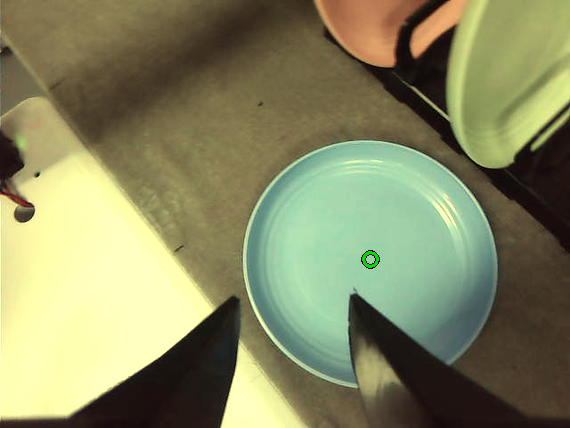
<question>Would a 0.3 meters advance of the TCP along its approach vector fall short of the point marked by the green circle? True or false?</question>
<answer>false</answer>
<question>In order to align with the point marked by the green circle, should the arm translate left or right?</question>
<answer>The answer is right.</answer>
